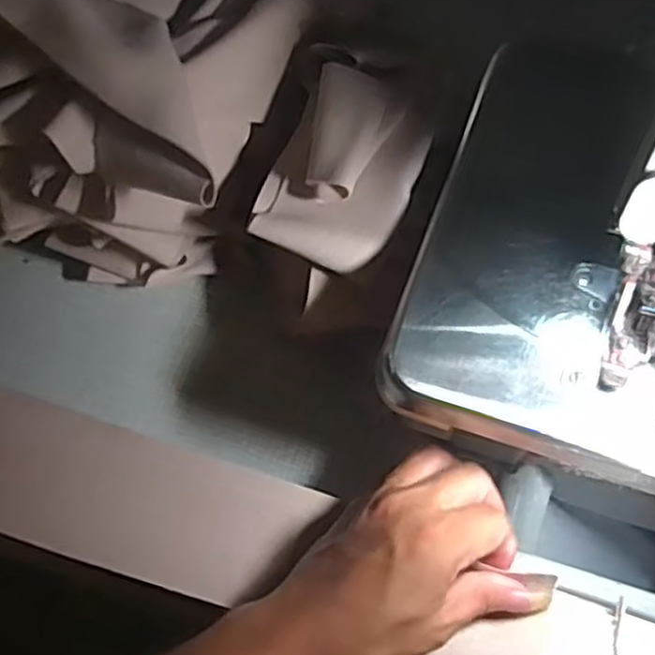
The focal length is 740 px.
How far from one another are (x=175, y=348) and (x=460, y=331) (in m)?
0.190

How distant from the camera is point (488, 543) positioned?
0.978 feet

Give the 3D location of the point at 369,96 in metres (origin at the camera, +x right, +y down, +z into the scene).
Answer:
(0.021, -0.112, 0.369)

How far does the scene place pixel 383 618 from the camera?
0.280m

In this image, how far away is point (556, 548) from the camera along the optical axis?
465 millimetres

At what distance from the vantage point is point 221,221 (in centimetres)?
41.1

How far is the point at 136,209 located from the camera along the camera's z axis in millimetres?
377

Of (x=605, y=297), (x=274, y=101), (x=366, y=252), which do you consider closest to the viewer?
(x=605, y=297)

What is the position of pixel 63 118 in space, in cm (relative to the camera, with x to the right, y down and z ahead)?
(-12.1, -9.5, 35.4)

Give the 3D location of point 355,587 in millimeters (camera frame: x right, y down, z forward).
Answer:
(11, 102, 285)

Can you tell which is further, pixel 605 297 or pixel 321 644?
pixel 605 297

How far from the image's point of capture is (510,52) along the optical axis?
15.35 inches

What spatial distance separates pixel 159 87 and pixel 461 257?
0.514 feet

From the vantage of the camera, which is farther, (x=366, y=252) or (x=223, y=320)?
(x=223, y=320)

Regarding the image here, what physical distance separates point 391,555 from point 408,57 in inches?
10.26

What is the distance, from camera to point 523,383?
30.3 cm

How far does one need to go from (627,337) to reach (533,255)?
59 millimetres

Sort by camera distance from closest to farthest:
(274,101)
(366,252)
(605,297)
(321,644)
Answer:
(321,644) < (605,297) < (366,252) < (274,101)

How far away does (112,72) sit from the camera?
0.342 meters

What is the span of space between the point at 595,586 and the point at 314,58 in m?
0.309

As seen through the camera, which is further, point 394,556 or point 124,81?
point 124,81

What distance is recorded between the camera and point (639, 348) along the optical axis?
0.299m

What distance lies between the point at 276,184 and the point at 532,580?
226mm
